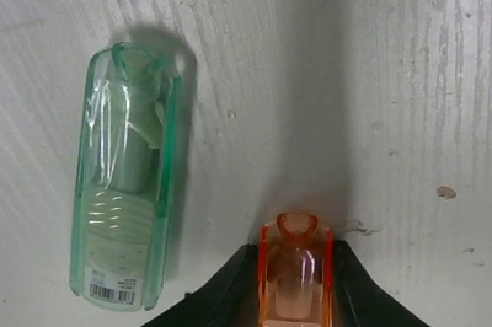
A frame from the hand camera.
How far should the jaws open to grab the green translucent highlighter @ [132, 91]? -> 2.4 centimeters
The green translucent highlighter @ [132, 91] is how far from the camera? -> 11.0 centimeters
